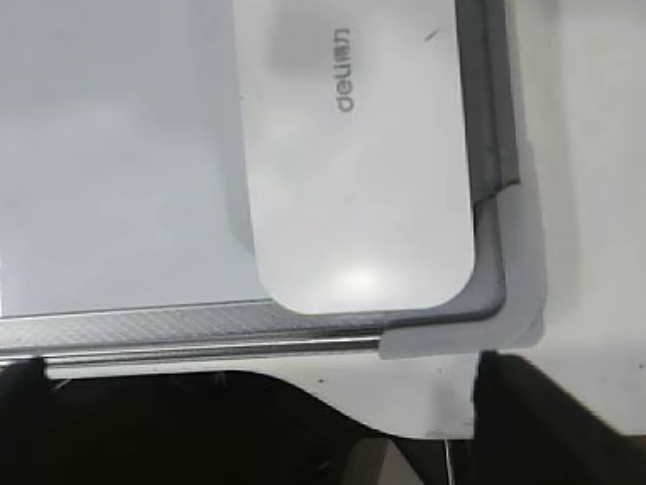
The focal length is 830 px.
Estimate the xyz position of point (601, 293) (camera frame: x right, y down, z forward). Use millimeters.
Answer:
(83, 15, 258)

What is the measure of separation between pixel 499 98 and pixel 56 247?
0.501 ft

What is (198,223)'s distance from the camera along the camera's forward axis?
270 millimetres

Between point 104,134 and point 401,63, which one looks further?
point 104,134

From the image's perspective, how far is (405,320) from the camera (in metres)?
0.25

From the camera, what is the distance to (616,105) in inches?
10.05

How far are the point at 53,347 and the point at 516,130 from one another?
166 millimetres

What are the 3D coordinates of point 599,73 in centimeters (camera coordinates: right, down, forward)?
(8.2, -5.1, 25.6)

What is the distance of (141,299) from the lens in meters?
0.27

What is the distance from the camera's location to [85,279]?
0.28 meters

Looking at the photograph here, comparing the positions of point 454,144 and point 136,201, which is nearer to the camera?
point 454,144

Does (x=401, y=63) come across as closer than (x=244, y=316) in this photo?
Yes

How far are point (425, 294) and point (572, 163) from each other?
0.220 ft

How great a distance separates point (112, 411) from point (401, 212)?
13.2cm

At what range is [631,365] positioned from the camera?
25.7cm

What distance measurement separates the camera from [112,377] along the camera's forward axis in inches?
10.97

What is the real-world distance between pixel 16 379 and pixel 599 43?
20.9 centimetres

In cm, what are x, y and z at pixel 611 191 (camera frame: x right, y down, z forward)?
(8.6, -1.5, 25.6)

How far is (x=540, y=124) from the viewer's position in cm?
25.9

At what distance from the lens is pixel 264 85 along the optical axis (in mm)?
230

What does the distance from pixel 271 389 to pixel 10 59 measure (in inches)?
5.69
